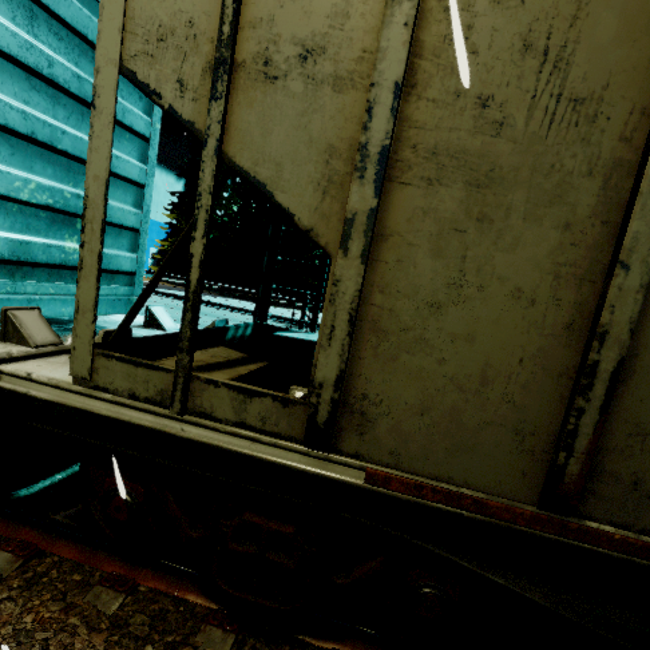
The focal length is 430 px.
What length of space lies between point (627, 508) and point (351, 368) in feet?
4.63

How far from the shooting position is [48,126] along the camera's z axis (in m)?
3.95

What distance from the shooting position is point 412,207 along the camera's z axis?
6.64 feet

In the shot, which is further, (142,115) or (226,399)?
(142,115)

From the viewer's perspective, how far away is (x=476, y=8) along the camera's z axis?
1.93m

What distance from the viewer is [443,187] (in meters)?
1.99

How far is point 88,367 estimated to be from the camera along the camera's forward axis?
7.94 feet

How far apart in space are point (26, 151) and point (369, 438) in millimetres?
3860

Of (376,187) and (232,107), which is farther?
(232,107)

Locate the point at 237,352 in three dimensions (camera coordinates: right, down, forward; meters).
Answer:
(-0.64, 0.21, 3.12)

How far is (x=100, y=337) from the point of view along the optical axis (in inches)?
114

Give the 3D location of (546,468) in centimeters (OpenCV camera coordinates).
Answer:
(103, 68, 195)

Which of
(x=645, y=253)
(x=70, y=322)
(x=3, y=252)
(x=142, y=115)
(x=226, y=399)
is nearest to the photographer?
(x=645, y=253)

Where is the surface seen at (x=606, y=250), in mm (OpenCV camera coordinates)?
(1200, -307, 1865)

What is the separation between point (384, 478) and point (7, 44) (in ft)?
14.0

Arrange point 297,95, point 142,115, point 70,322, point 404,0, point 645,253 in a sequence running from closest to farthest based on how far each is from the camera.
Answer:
point 645,253 → point 404,0 → point 297,95 → point 70,322 → point 142,115

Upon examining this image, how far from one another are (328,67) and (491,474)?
2.05 meters

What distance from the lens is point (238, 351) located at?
3175mm

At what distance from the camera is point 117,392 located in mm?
2409

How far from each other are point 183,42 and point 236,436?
1.99 meters

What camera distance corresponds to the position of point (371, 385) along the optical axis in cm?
210

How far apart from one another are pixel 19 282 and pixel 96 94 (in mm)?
2375
